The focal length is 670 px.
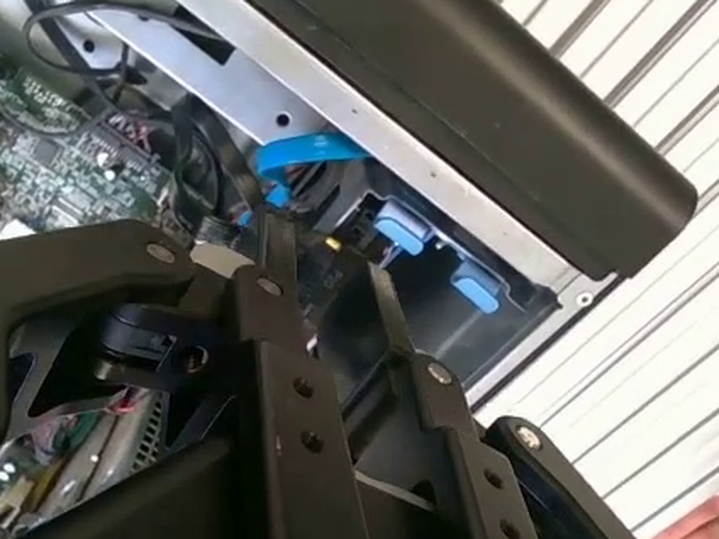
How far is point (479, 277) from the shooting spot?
0.705ft

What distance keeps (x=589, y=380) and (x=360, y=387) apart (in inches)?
12.72

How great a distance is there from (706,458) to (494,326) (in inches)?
11.75

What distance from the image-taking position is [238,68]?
0.795 feet

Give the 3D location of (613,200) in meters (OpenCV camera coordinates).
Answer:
(0.070, -0.019, 0.193)

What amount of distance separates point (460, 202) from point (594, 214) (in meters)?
0.037

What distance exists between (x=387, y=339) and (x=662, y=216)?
0.103m

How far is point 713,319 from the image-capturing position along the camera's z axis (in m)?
0.408

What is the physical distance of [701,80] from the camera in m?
0.347

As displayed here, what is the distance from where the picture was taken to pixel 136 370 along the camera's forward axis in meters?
0.110

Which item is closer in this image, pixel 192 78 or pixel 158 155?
pixel 192 78

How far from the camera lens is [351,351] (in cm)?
14.9

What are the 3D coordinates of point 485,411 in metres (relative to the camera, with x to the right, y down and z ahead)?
(0.080, 0.091, 0.436)

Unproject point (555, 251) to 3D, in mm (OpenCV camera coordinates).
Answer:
(56, -5, 201)

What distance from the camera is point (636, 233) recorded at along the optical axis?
0.197m

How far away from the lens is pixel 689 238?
1.263 ft

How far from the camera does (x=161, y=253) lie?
0.375 feet

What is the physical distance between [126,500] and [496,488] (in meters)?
0.052

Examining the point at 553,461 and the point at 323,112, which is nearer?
the point at 553,461

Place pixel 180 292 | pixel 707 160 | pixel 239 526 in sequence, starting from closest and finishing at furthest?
pixel 239 526 < pixel 180 292 < pixel 707 160

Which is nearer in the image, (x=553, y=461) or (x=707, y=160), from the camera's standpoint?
(x=553, y=461)

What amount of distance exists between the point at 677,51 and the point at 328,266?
23.1cm

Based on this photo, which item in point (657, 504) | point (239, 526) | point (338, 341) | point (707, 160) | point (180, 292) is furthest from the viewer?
point (657, 504)
